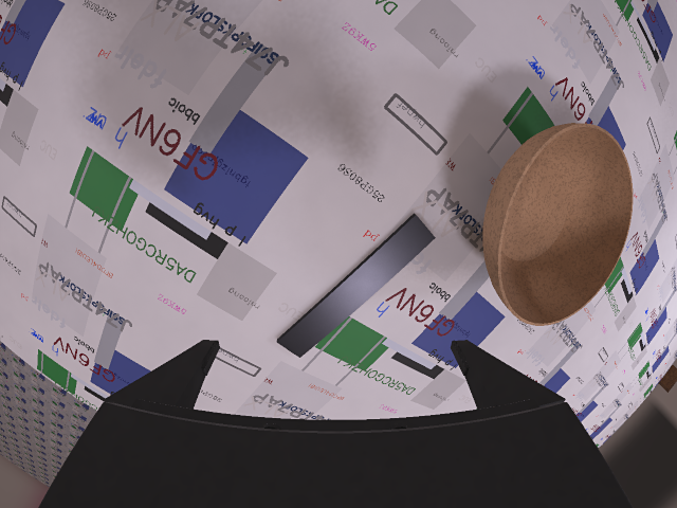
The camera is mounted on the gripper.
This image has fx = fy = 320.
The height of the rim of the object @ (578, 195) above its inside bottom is 52 millimeters.
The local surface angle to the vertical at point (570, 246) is 45 deg.
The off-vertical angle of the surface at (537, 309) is 15 deg.
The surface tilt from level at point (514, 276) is 46 deg.
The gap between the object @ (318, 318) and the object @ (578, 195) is 35 millimeters.
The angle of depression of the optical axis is 66 deg.
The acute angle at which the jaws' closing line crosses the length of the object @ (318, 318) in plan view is 44 deg.
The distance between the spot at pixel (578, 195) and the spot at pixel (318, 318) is 241 millimeters.
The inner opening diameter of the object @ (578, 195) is 144 millimeters.
